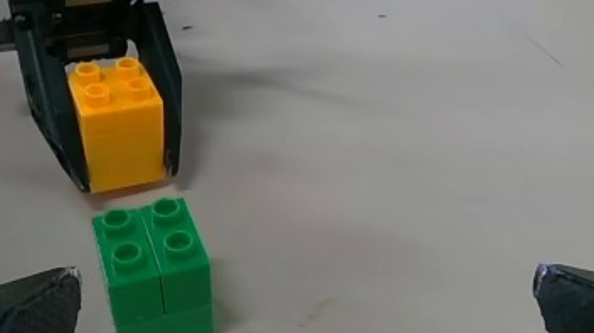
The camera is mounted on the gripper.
The green cube located at x=128, y=259 is at a depth of 7.4 inches.
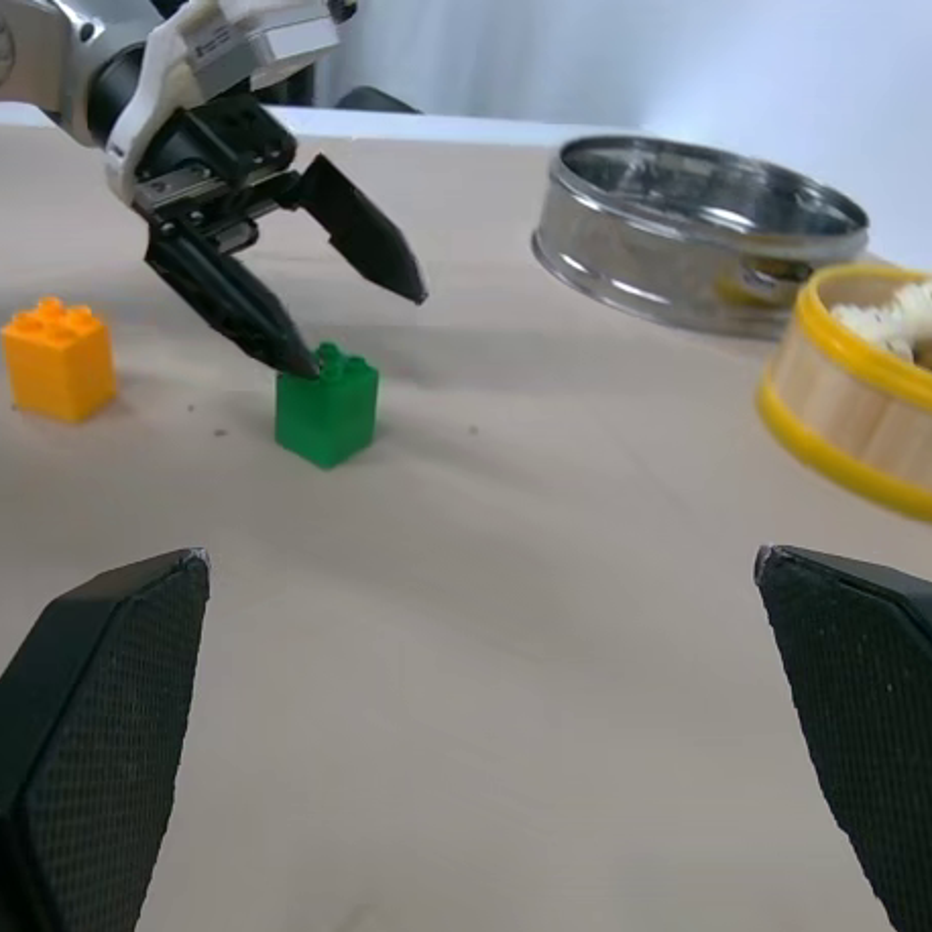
The green cube located at x=328, y=412 is at a depth of 12.6 inches.
